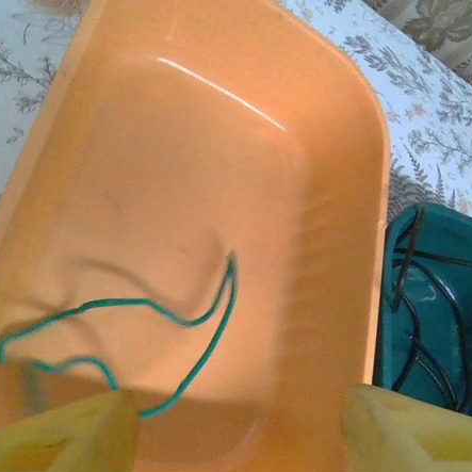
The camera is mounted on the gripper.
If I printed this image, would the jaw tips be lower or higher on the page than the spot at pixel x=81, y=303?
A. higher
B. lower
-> B.
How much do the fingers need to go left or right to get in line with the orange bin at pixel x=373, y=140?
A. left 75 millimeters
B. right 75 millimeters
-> B.
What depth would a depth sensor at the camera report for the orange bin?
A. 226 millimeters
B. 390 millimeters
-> A.
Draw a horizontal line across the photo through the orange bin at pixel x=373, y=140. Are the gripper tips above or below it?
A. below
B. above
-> A.
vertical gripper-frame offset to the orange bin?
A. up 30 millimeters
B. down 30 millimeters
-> A.
